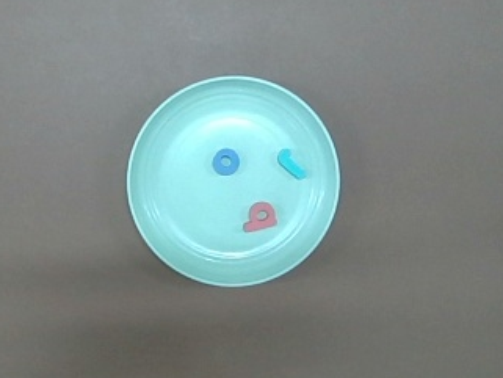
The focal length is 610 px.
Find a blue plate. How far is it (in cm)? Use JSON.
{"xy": [234, 174], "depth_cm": 58.4}
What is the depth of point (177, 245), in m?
0.583
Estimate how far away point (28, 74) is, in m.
0.587
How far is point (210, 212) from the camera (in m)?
0.587
